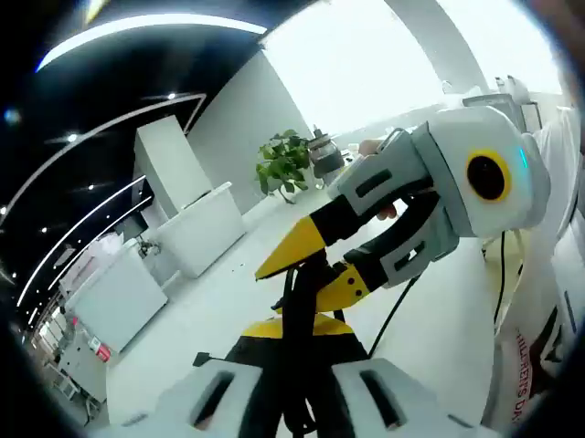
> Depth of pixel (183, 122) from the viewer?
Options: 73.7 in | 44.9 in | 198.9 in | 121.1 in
121.1 in
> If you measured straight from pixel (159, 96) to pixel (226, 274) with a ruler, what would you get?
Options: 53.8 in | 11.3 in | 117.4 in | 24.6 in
117.4 in
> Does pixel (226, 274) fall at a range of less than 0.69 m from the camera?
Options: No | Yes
Yes
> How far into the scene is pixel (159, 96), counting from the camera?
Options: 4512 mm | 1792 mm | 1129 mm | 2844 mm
1792 mm
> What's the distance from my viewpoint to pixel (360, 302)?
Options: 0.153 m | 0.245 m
0.245 m
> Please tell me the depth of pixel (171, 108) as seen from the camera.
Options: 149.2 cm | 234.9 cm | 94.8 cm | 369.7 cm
234.9 cm
